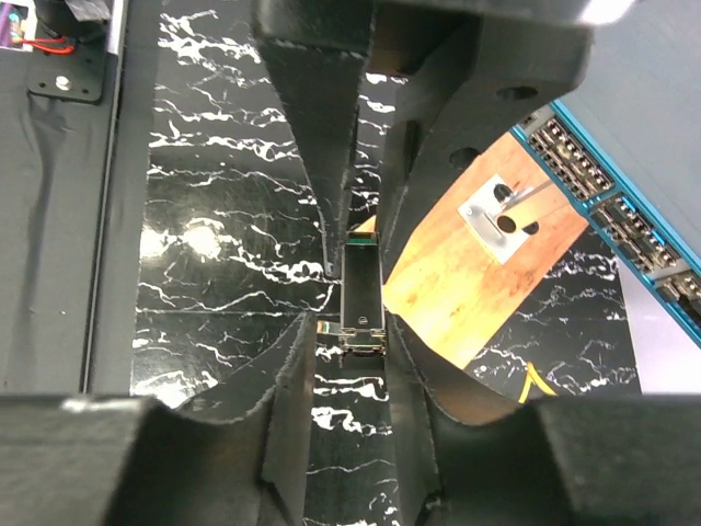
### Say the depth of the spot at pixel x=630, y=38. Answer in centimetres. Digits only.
31.5

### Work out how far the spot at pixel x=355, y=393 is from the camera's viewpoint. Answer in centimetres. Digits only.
50.1

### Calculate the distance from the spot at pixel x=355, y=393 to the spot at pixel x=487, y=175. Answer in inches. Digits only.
14.5

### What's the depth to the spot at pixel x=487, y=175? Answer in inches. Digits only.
24.9

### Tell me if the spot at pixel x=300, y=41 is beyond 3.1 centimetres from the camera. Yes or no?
Yes

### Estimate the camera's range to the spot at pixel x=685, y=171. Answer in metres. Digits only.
0.290

